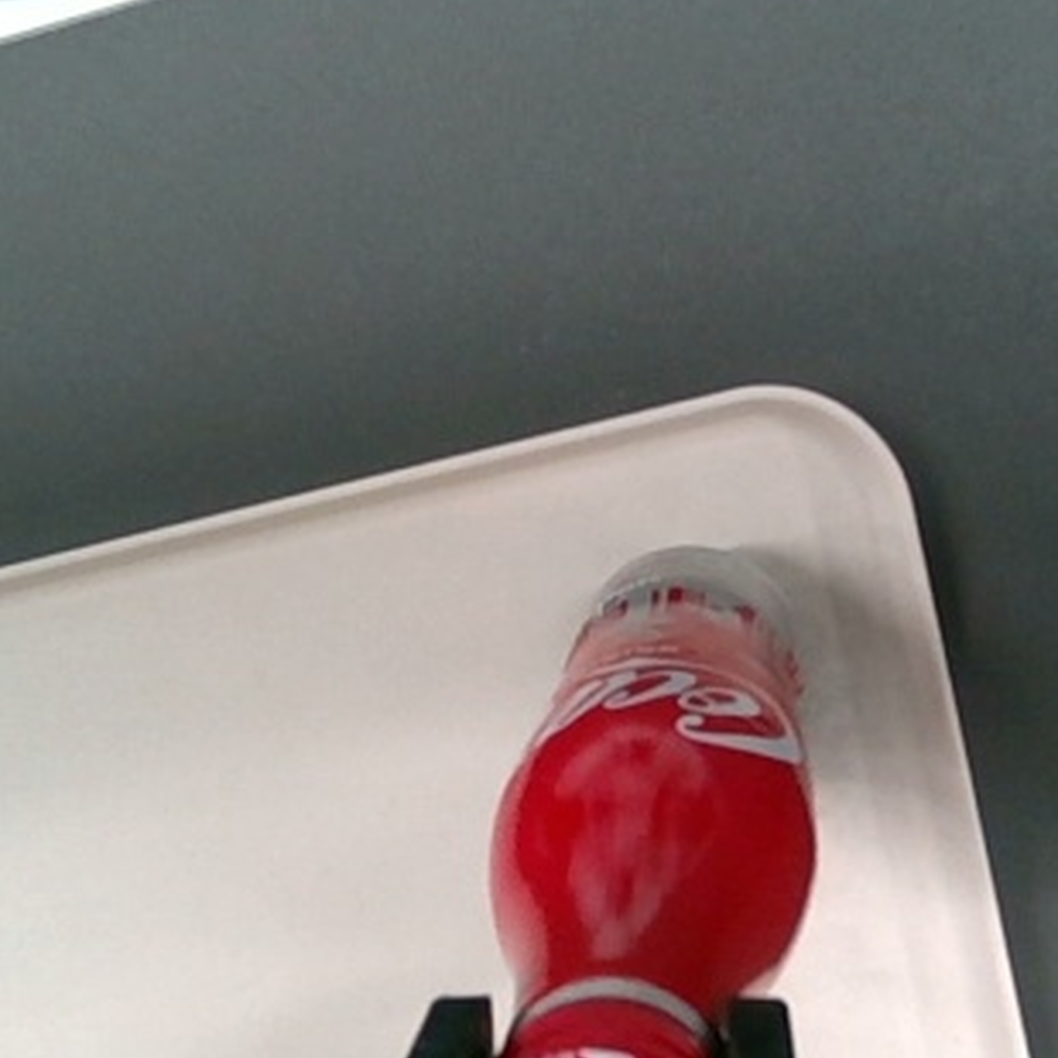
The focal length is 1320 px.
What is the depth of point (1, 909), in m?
0.35
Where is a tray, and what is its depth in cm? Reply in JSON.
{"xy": [11, 895], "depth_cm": 34.8}
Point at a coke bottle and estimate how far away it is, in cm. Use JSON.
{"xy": [648, 895], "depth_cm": 17.4}
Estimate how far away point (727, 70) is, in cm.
31.6
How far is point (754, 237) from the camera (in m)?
0.32
